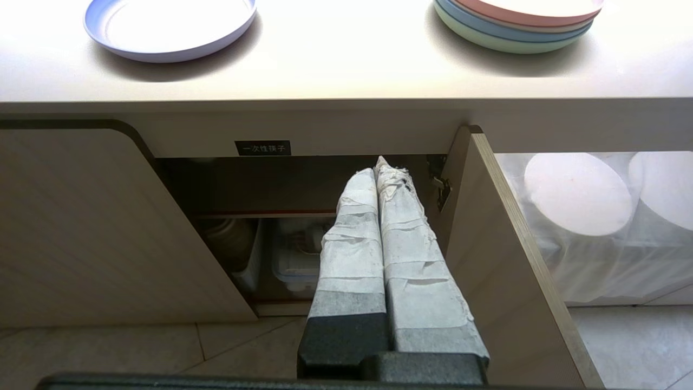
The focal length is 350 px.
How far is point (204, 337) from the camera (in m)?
1.096
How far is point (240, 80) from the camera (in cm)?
37.1
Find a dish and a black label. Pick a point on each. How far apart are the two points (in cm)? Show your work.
Dish: at (169, 27), depth ~ 41.4 cm
Black label: at (262, 148), depth ~ 43.7 cm
Gap across the image ~ 17.6 cm
Depth gap = 43.7 - 41.4 = 2.3 cm
Distance = sqrt(gap across the image**2 + depth gap**2) = sqrt(17.6**2 + 2.3**2) = 17.7 cm
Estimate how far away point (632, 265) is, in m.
0.882
